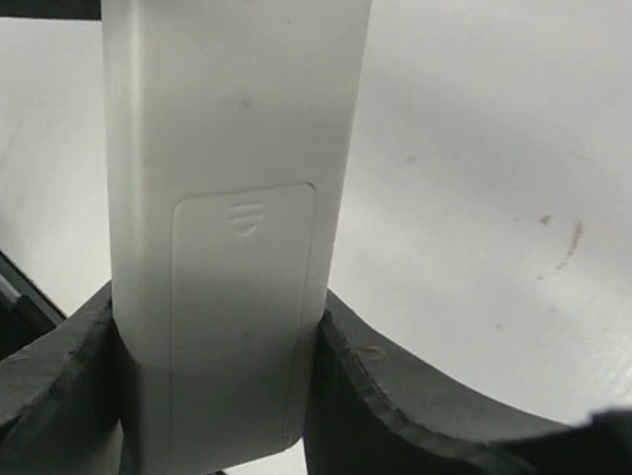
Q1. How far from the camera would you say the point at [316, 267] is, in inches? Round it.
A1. 4in

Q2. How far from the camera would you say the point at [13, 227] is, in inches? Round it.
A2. 19in

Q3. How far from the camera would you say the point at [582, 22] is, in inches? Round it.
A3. 13in

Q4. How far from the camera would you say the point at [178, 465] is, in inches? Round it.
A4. 5in

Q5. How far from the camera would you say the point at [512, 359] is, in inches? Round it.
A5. 13in

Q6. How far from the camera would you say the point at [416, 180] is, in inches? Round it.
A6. 14in

